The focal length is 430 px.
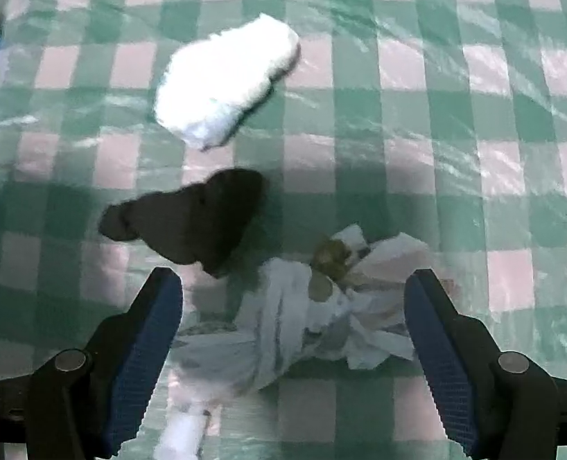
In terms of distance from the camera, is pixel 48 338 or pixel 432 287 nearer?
pixel 432 287

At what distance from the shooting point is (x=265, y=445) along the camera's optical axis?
0.207 m

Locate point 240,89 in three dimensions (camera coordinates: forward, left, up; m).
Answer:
(0.223, 0.024, 0.076)

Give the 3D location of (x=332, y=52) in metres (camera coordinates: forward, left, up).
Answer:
(0.255, -0.031, 0.113)

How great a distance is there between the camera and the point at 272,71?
23.1 cm

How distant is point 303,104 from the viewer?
0.831 ft

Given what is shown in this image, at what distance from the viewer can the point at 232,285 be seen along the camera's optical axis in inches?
9.28

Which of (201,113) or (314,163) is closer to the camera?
(201,113)

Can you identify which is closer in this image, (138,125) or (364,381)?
(364,381)

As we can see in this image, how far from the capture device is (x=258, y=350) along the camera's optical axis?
0.190 m

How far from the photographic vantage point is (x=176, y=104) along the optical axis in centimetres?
22.1

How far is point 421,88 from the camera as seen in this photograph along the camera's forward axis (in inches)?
9.77

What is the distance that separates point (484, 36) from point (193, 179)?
214mm

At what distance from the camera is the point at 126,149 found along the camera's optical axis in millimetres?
251

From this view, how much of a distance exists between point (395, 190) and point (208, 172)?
110 millimetres

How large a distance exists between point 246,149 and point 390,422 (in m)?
0.176

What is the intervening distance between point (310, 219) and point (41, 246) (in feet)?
0.549
